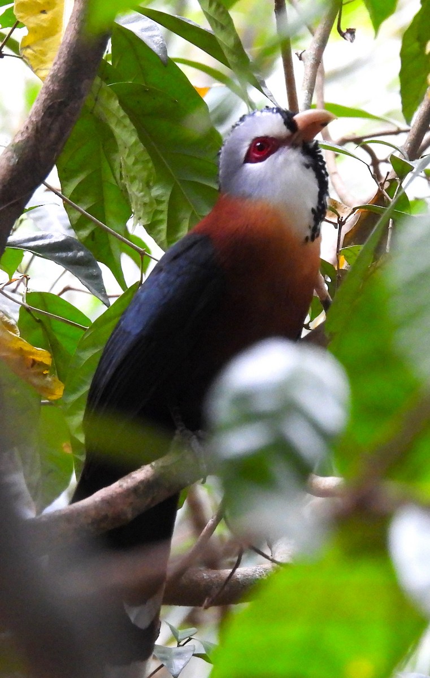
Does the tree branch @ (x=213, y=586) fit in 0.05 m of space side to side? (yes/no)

yes

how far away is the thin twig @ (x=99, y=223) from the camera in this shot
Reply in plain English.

The distance between the lens and the thin twig @ (x=99, y=223) is 0.66 m.

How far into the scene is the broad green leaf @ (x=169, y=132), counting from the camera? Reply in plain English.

Seen from the camera, the broad green leaf @ (x=169, y=132) lies at a depth of 0.67 m.

